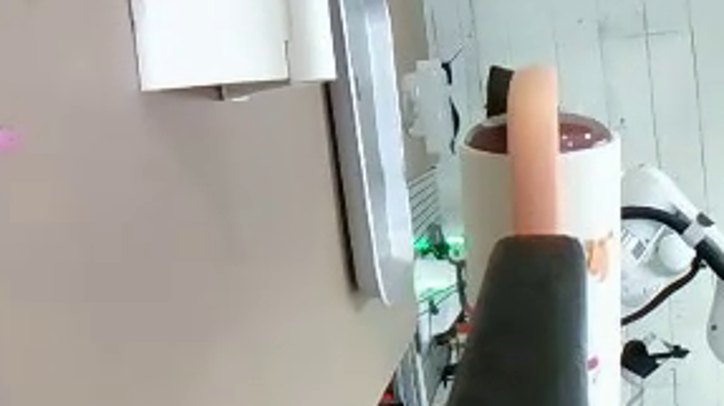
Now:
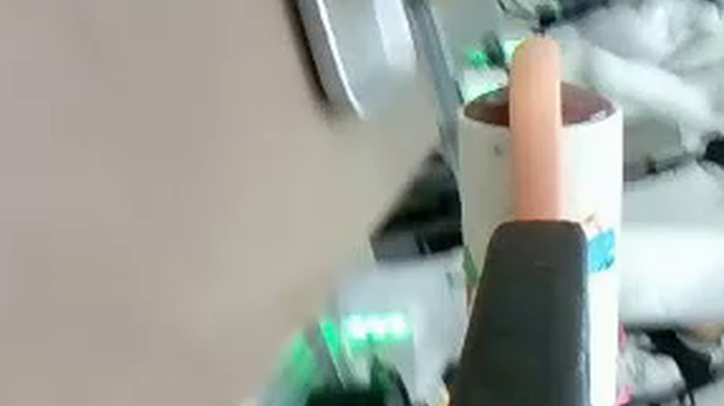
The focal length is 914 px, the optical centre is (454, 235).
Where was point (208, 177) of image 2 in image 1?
[284, 349]
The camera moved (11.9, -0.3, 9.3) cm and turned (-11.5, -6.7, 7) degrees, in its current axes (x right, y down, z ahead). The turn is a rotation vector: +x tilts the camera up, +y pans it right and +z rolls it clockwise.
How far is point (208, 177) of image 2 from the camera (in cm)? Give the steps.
Same point in image 1: (284, 349)
Lens distortion: small
Without the rotation = (284, 349) rotated by (11.5, 6.7, -7) degrees = (397, 178)
Parallax in x = 397 - 208 = 189 px
Pixels from centre = 397 - 454 = -57 px
Depth = (focal length × move right - pixels from centre × move ahead) / parallax = (914 × 11.9 - (-57) × 9.3) / 189 = (10876.6 - (-530.1)) / 189 = 11406.7 / 189 = 60.4 cm
